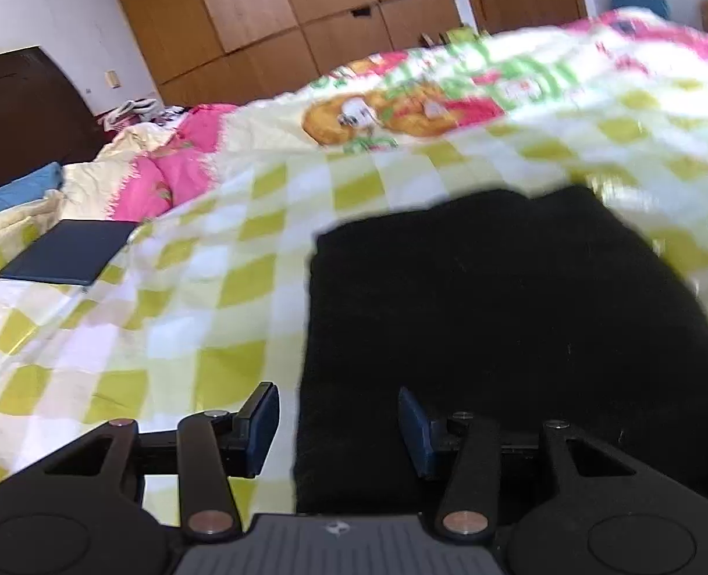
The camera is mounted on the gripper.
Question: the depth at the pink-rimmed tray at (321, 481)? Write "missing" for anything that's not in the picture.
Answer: missing

